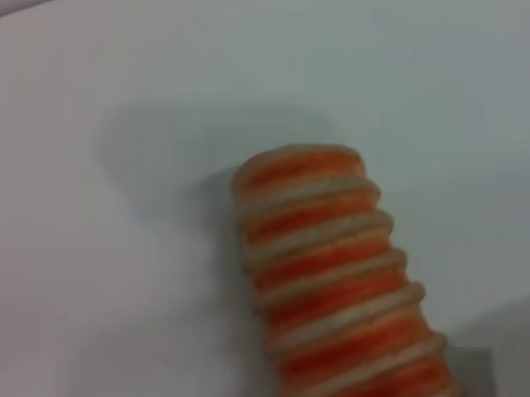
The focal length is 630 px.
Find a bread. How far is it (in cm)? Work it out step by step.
Location: (337, 283)
Endpoints: (255, 309), (406, 259)
Size in the image = √((406 − 255)² + (309 − 259)²) = 159 px
Physical size ≈ 5.9 cm
Distance from the camera = focal length × physical size / size in the image = 630 × 5.9 / 159 = 23.4 cm
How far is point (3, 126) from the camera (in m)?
0.280
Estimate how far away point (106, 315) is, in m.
0.254
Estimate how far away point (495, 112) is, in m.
0.296
